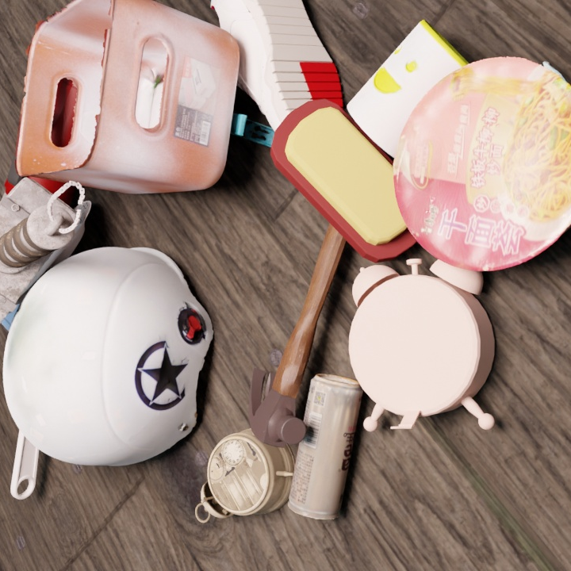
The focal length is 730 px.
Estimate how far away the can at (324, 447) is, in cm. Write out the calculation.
Opposite edges: (338, 376), (311, 518)
Real span ~ 14.5 cm
Apparent span = sqrt((338 - 311)**2 + (518 - 376)**2) = 145 px
Distance = focal length * real span / apparent span = 730 * 14.5 / 145 = 73.0 cm
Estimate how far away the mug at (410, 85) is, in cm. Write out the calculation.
Opposite edges: (447, 42), (366, 134)
Real span ~ 11.7 cm
Apparent span = sqrt((447 - 366)**2 + (134 - 42)**2) = 123 px
Distance = focal length * real span / apparent span = 730 * 11.7 / 123 = 69.4 cm
